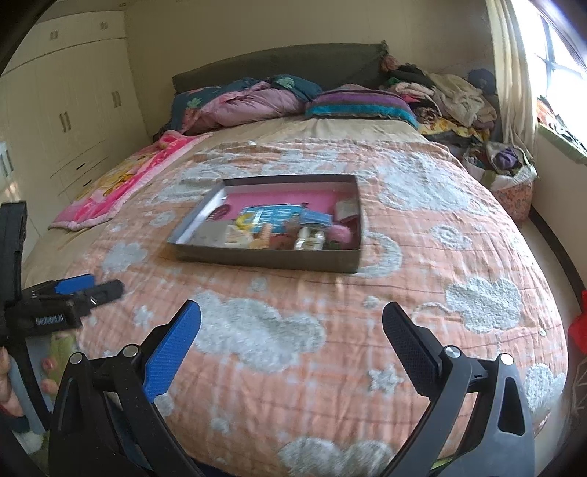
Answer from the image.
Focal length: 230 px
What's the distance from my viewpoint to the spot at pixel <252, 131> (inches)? 42.1 in
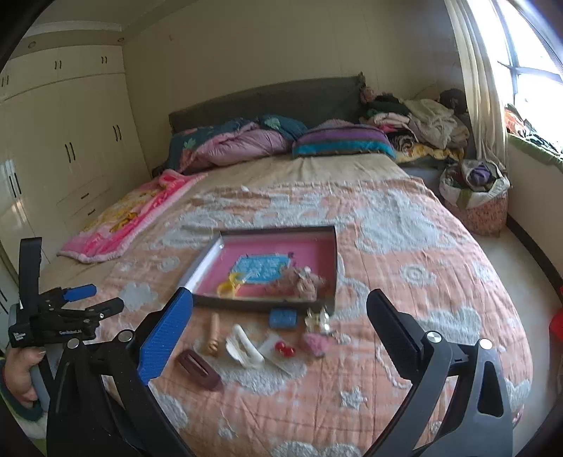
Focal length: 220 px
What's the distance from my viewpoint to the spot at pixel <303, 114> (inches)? 72.8 in
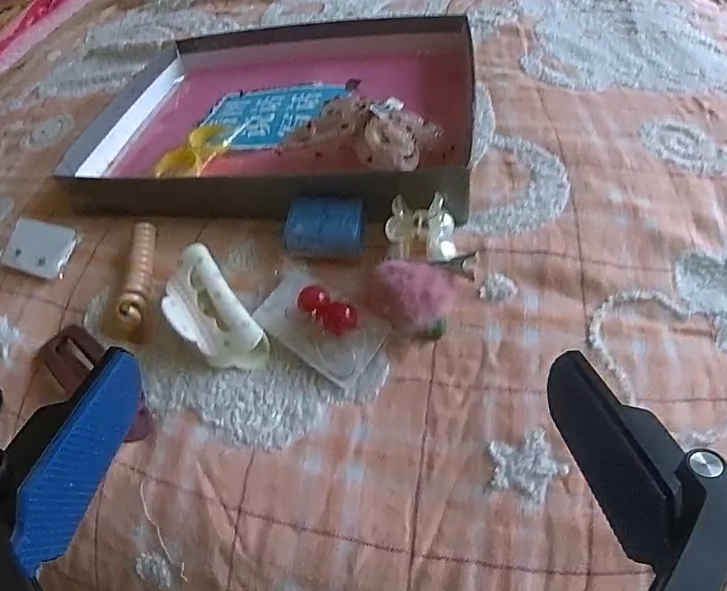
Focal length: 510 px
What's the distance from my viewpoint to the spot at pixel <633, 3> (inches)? 18.3 in
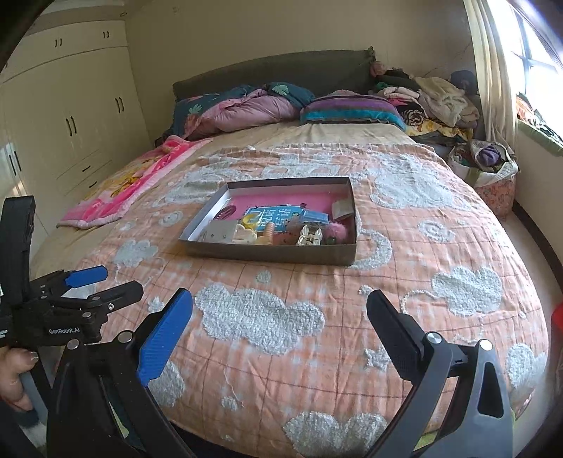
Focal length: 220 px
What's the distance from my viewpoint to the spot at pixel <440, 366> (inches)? 1.8 in
